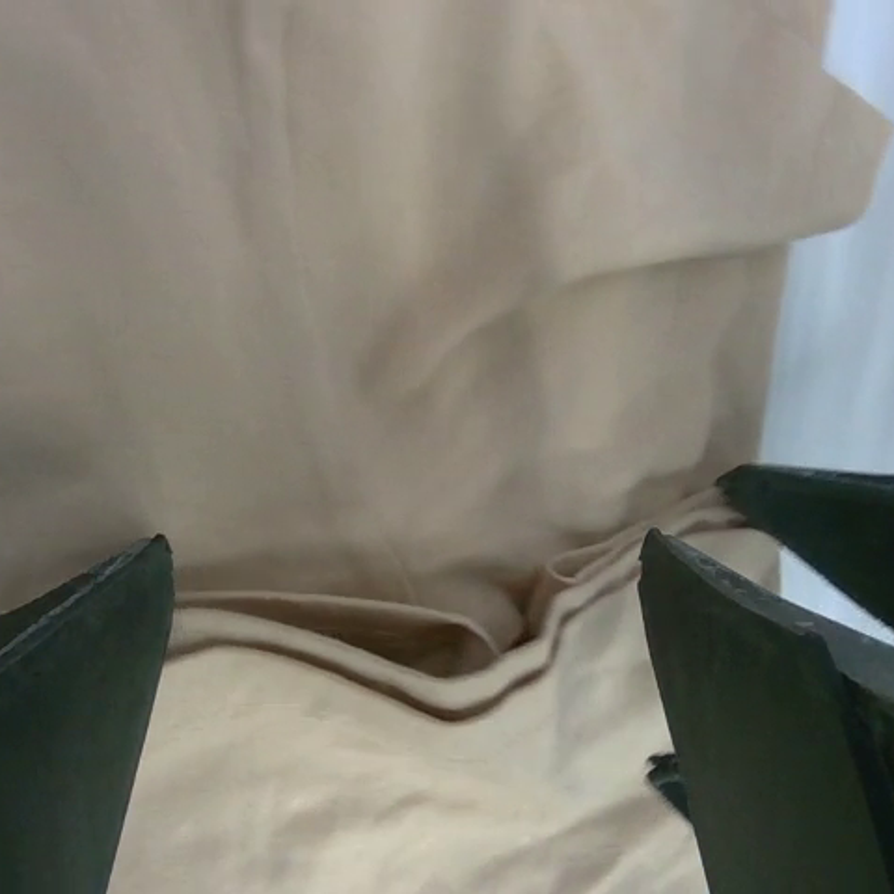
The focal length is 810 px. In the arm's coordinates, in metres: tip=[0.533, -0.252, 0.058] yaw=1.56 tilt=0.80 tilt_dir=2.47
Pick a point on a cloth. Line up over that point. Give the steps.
Cloth: pixel (285, 280)
Where the gripper would land: (326, 499)
Gap right in the picture ≈ -0.005 m
Gap up in the picture ≈ 0.046 m
Picture right, in the arm's axes = (cos(yaw), sin(yaw)) = (cos(1.56), sin(1.56)) = (0.011, 1.000)
Picture up, in the arm's axes = (-sin(yaw), cos(yaw)) = (-1.000, 0.011)
Move = gap right × picture right + gap up × picture up = -0.005 × (0.011, 1.000) + 0.046 × (-1.000, 0.011) = (-0.046, -0.004) m
New position = tip + move = (0.533, -0.252) + (-0.046, -0.004) = (0.487, -0.256) m
Length of the move = √((-0.046)² + (-0.004)²) = 0.046 m
Lined up before the move (within 0.02 m)? 0.046 ≥ 0.02, so no
